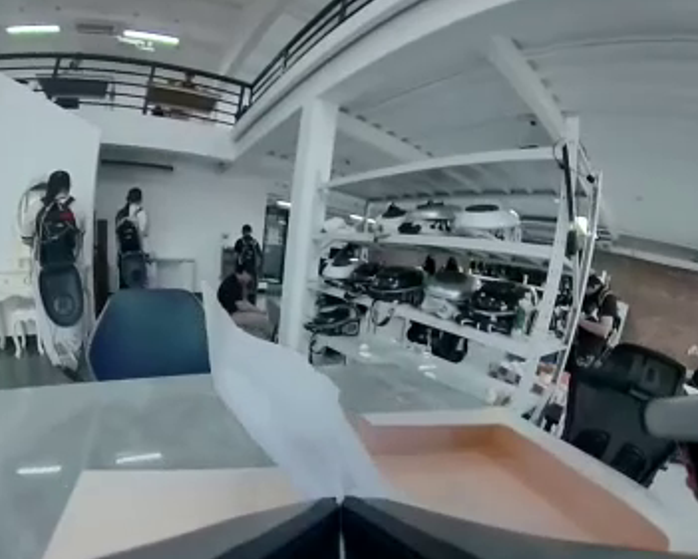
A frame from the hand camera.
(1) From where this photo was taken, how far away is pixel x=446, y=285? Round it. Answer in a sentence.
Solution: The estimated depth of pixel x=446, y=285 from the camera is 172 cm.
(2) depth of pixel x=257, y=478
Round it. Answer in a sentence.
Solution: The depth of pixel x=257, y=478 is 25 cm.
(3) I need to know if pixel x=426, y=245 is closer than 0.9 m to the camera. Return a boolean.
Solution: false
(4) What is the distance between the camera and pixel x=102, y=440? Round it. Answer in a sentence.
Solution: Pixel x=102, y=440 is at a depth of 25 cm.
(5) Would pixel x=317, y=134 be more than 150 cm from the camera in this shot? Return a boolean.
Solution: true
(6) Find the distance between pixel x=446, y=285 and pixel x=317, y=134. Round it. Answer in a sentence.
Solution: The real-world distance between pixel x=446, y=285 and pixel x=317, y=134 is approximately 180 cm.
